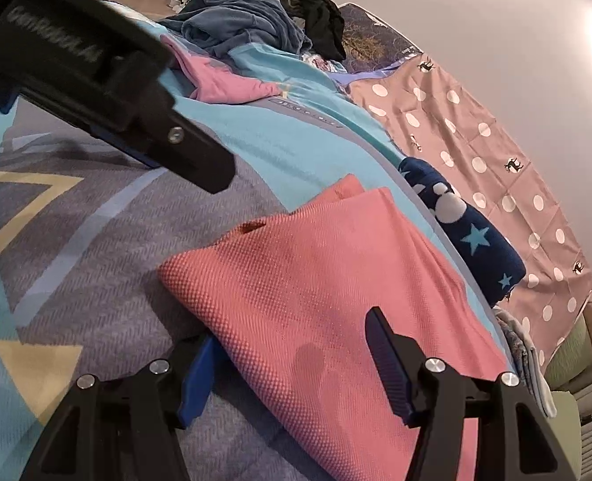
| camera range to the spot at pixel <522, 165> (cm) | 84.5 |
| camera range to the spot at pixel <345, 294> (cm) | 14.3 |
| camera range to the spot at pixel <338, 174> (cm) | 26.7 |
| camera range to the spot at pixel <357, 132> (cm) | 62.2 |
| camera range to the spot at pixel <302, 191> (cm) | 20.8 |
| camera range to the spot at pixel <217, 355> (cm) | 9.4 |
